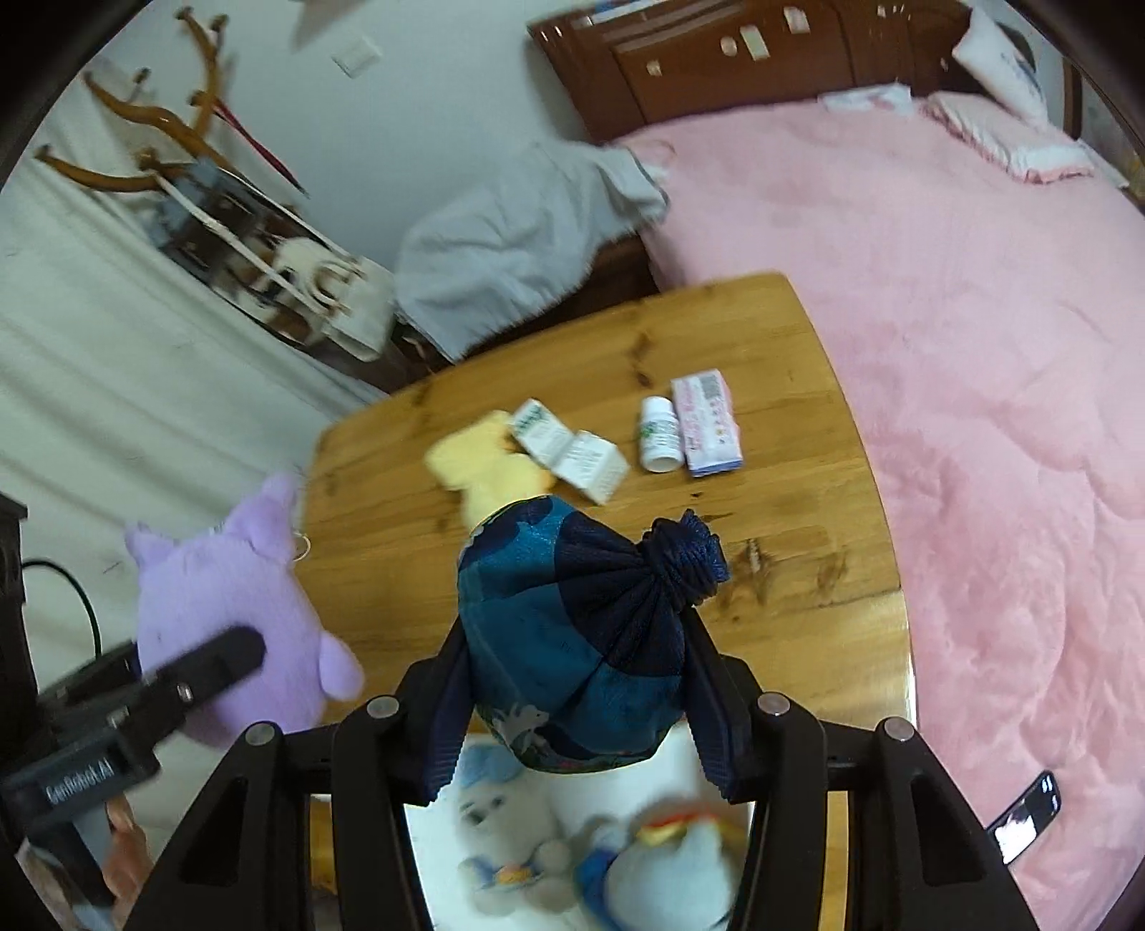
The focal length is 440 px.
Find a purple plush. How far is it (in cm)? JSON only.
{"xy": [264, 593], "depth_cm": 13.4}
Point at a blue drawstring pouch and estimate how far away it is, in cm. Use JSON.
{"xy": [570, 612], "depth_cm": 9.8}
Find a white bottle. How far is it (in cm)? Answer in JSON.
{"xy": [662, 444], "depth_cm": 32.0}
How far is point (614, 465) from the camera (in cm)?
33.9
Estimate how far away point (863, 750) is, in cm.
6.4
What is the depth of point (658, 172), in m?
0.64
